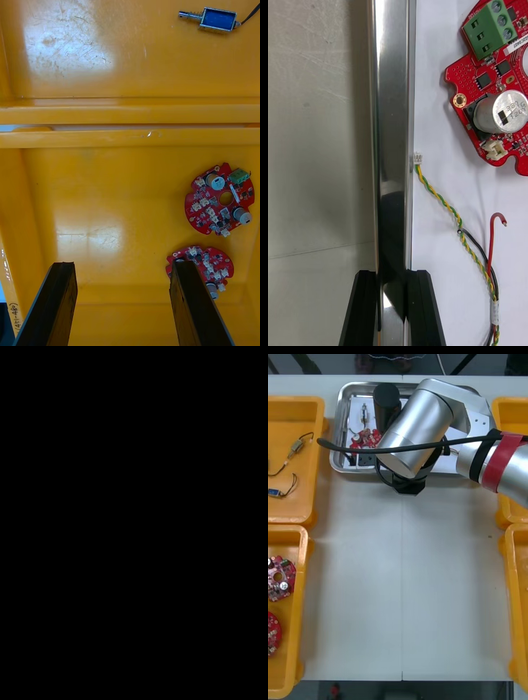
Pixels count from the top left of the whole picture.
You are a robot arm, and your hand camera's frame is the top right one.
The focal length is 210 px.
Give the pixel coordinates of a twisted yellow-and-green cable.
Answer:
(456, 215)

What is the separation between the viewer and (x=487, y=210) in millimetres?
130

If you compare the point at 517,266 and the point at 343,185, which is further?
the point at 517,266

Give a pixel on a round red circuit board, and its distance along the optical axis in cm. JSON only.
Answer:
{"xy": [496, 108], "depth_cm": 8.1}

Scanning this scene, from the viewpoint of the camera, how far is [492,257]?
0.143 metres

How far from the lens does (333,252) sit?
0.114 meters

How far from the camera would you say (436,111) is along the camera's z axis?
10.3 centimetres

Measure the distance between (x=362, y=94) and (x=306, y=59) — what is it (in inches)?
1.01

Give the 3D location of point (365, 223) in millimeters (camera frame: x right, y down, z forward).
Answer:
(-15, 27, 113)

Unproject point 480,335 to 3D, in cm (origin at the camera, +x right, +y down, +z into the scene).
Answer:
(6.9, 13.0, 16.8)

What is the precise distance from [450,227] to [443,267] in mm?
30

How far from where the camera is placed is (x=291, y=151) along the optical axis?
94 mm

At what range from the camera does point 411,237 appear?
120mm

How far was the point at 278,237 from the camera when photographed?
0.104m

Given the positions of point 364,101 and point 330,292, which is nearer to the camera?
point 364,101

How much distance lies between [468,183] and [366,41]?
3.44 inches

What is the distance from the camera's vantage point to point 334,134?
9.6 cm

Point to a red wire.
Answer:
(491,243)

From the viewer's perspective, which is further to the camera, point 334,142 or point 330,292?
point 330,292

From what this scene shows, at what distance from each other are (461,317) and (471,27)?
0.182 m
